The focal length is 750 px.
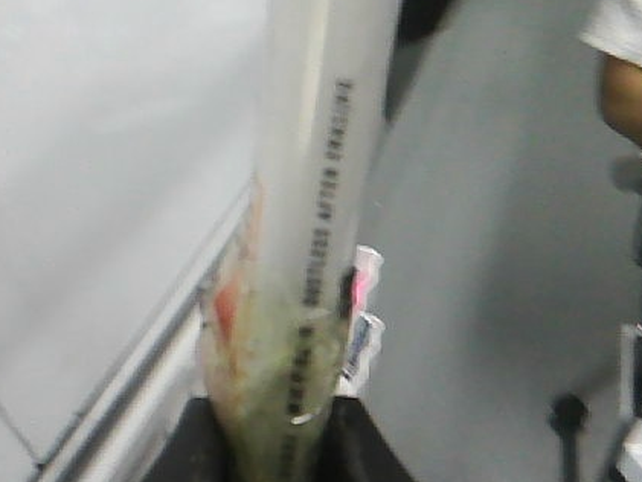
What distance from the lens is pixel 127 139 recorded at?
41.9cm

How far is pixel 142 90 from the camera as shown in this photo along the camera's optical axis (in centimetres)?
42.5

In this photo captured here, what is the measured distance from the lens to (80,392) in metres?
0.417

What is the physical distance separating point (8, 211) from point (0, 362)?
0.237 feet

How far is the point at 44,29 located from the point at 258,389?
0.294 meters

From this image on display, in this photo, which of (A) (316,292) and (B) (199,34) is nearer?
(A) (316,292)

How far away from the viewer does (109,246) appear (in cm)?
41.9

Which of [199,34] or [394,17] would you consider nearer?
[394,17]

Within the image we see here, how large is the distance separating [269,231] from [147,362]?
409 mm

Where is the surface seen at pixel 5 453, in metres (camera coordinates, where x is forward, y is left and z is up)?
(0.363, 0.155, -0.104)

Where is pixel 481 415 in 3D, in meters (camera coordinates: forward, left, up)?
(1.485, -0.309, -0.338)

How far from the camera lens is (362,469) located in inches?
3.55

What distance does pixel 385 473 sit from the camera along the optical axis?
9.0cm

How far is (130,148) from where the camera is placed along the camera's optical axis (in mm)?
423

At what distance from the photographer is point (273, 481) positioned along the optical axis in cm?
10.4

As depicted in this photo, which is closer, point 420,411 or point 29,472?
point 29,472

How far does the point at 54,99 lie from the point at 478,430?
125.6cm
